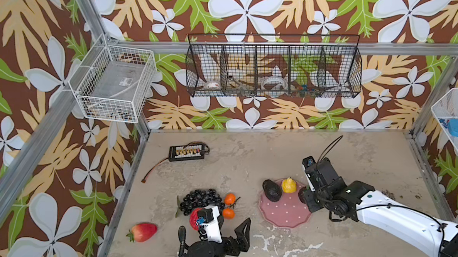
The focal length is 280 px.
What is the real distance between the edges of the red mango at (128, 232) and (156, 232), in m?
0.084
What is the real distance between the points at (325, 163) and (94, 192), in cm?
73.2
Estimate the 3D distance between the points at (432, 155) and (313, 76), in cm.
60.9
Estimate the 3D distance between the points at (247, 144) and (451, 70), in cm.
79.9
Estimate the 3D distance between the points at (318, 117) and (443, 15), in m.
0.540
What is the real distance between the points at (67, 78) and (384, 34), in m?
0.960
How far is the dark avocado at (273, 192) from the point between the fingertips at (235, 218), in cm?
20.5
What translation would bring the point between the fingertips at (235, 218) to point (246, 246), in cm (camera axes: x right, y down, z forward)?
3.6, 5.6, -7.8
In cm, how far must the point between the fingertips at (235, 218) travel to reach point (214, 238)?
11.2
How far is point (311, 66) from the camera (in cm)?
98.6
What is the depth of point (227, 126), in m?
1.251
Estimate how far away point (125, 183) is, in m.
1.108
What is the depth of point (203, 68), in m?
1.000
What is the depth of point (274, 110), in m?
1.180
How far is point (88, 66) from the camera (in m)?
0.827
